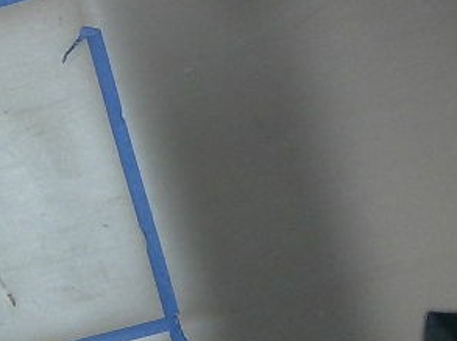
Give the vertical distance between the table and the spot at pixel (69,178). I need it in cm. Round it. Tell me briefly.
Its height is 0cm.

